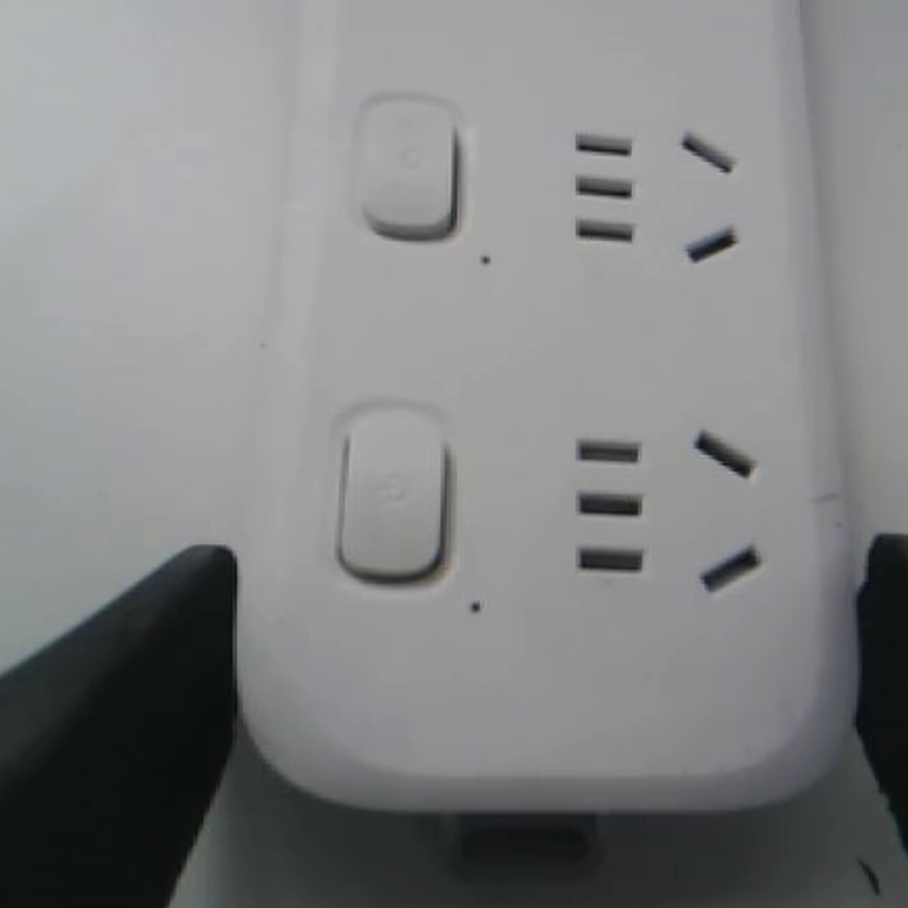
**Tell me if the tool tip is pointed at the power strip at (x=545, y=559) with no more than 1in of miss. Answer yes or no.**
yes

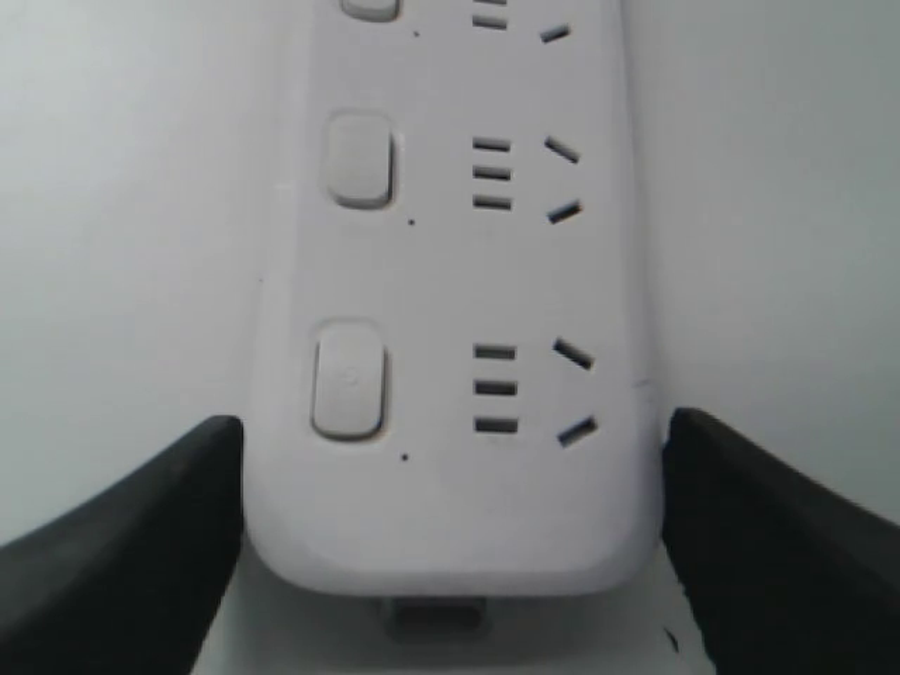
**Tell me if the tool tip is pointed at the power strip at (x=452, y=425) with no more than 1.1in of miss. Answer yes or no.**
yes

